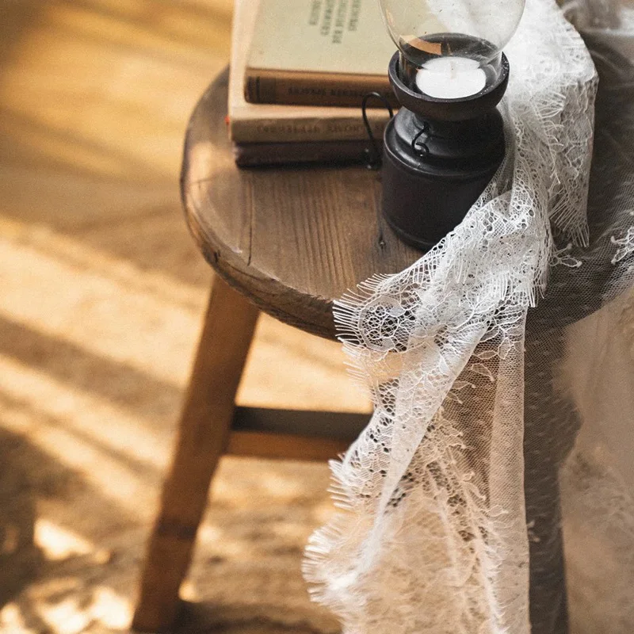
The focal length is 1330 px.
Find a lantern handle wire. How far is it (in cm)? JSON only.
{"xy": [375, 147], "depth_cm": 78.3}
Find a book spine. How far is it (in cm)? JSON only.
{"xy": [303, 129], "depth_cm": 78.3}
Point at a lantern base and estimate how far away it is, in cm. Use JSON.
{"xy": [439, 158], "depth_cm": 70.0}
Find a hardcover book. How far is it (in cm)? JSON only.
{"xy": [303, 152], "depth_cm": 79.3}
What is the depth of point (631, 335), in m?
0.733
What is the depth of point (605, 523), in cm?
80.9
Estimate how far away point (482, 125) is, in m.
0.705
